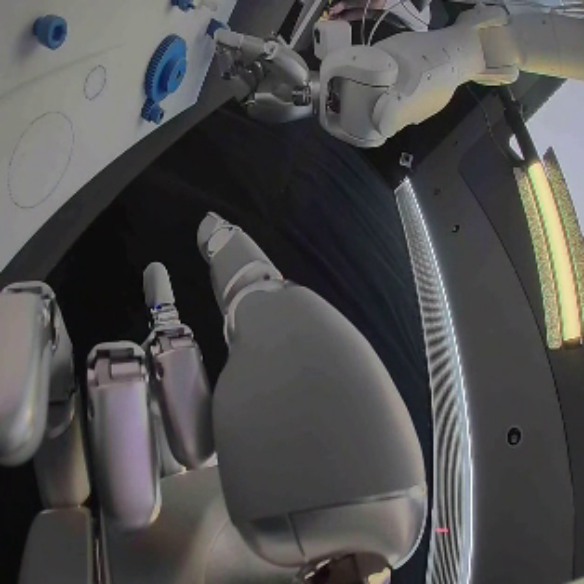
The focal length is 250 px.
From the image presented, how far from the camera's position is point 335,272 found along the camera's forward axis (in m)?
1.183

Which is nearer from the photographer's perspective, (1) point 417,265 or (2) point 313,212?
(2) point 313,212

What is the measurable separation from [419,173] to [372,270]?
1.833 metres

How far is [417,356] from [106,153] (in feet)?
5.629

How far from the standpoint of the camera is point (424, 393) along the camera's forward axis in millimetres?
1435

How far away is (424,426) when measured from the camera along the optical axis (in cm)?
130.1

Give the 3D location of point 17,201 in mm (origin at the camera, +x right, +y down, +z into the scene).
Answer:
(-180, -57, 98)

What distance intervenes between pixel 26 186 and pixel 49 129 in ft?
0.121

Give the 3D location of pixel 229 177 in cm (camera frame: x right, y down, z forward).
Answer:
(-23.5, -37.1, 95.0)

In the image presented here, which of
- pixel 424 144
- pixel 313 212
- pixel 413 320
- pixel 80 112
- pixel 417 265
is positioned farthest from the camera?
pixel 424 144

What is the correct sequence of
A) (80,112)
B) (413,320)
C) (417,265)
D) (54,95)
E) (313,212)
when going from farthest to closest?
1. (417,265)
2. (413,320)
3. (313,212)
4. (80,112)
5. (54,95)

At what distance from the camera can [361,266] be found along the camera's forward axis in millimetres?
1406

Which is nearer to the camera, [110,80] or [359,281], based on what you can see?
[110,80]

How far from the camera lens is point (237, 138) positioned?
1.111 meters

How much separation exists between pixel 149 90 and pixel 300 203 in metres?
1.060

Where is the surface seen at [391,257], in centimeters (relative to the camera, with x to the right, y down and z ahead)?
(74.4, -20.8, 183.6)

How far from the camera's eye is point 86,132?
0.474 feet

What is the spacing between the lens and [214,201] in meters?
0.818

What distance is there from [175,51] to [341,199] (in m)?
1.504

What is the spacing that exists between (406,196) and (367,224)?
1.314 metres

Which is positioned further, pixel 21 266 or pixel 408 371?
pixel 408 371

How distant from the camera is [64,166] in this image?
0.446 ft

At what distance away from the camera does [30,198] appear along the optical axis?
0.362ft
